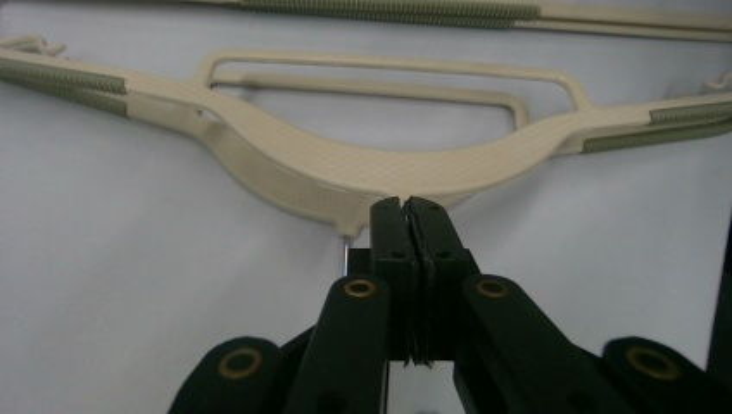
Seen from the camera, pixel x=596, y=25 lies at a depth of 19.5 cm.
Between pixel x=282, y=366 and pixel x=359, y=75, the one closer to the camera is pixel x=282, y=366.
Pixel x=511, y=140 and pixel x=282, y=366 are 10.1 cm apart.
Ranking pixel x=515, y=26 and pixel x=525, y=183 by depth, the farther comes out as pixel x=515, y=26.
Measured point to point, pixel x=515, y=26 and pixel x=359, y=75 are 8.8 cm apart.
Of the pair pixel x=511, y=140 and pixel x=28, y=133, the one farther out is pixel x=28, y=133.
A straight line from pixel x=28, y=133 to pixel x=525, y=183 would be 21.5 cm long.
